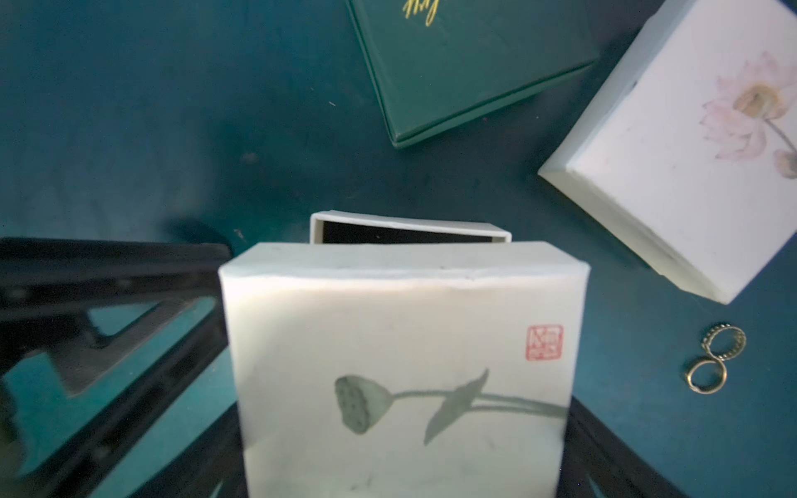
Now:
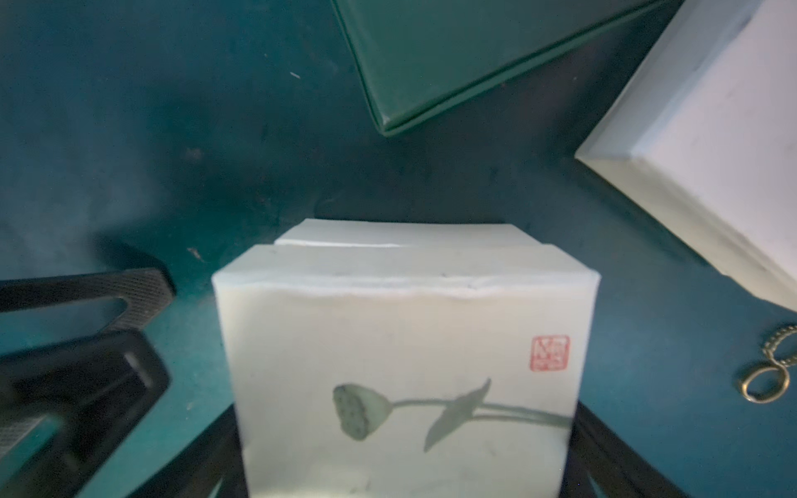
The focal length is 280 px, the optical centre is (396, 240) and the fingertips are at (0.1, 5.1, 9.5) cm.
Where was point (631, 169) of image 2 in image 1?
[569, 179]
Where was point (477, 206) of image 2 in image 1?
[464, 209]
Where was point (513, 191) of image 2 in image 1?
[492, 198]
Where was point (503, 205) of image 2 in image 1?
[484, 209]
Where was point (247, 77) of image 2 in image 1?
[296, 103]
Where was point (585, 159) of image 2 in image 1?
[544, 175]
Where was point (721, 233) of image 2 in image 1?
[646, 235]
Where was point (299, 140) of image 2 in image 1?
[330, 151]
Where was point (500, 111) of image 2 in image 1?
[482, 138]
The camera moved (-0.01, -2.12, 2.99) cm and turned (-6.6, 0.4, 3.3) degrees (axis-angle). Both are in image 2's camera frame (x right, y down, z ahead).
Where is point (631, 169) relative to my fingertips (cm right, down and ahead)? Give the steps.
Same point in image 1: (569, 179)
Lens distortion: small
With the camera's turn undone = (569, 179) rotated by (6.6, -0.4, -3.3) degrees = (567, 134)
Shift in x = 567 − 631 = -64 px
Pixels from centre = 567 − 396 = 171 px
Depth = (focal length × move right − pixels from centre × move ahead) ÷ shift = (280 × (-0.01) − 171 × 2.99) ÷ (-64) = (-2.8 − 511.29) ÷ (-64) = -514.09 ÷ (-64) = 8.0 cm
Right of the camera = (x − centre x) × depth ÷ focal length = (631 − 396) × 8.0 ÷ 280 = 6.7 cm
Down from the camera = (y − centre y) × depth ÷ focal length = (169 − 240) × 8.0 ÷ 280 = -2.0 cm
Offset = (right, down, depth) − fingertips = (6.7, -2.0, 8.0) − (0.1, 5.1, 9.5) = (6.6, -7.1, -1.5) cm
Between the fingers? no
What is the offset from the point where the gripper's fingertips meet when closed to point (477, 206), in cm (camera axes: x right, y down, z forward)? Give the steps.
Same point in image 1: (464, 209)
Lens distortion: small
With the camera's turn undone = (464, 209) rotated by (6.6, -0.4, -3.3) degrees = (460, 172)
Shift in y = 172 − 206 = -34 px
Pixels from centre = 172 − 240 = -68 px
Depth = (focal length × move down − pixels from centre × move ahead) ÷ shift = (280 × (-2.12) − (-68) × 2.99) ÷ (-34) = (-593.6 − (-203.32)) ÷ (-34) = -390.28 ÷ (-34) = 11.5 cm
Right of the camera = (x − centre x) × depth ÷ focal length = (477 − 396) × 11.5 ÷ 280 = 3.3 cm
Down from the camera = (y − centre y) × depth ÷ focal length = (206 − 240) × 11.5 ÷ 280 = -1.4 cm
Offset = (right, down, depth) − fingertips = (3.3, -1.4, 11.5) − (0.1, 5.1, 9.5) = (3.2, -6.5, 2.0) cm
Between the fingers? no
